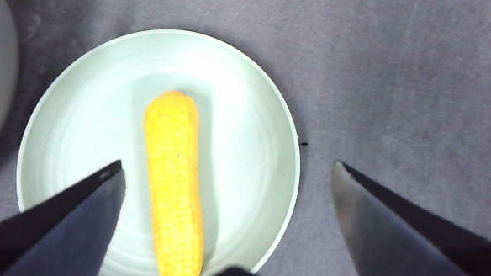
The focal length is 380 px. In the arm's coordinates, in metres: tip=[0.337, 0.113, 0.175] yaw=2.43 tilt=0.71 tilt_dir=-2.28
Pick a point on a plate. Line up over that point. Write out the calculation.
Plate: at (63, 123)
Where the gripper would land: (224, 202)
Error right in the image ≈ -0.127 m
Error up in the image ≈ 0.057 m
Image right, in the arm's axes = (cos(yaw), sin(yaw)) = (cos(2.43), sin(2.43)) = (-0.757, 0.653)
Image up, in the arm's axes = (-sin(yaw), cos(yaw)) = (-0.653, -0.757)
Move = error right × image right + error up × image up = -0.127 × (-0.757, 0.653) + 0.057 × (-0.653, -0.757) = (0.059, -0.126) m
Target = tip + move = (0.337, 0.113) + (0.059, -0.126) = (0.396, -0.013) m
Length of the move = √(0.059² + (-0.126)²) = 0.139 m
Lined up already (within 0.02 m)? 0.139 ≥ 0.02, so no
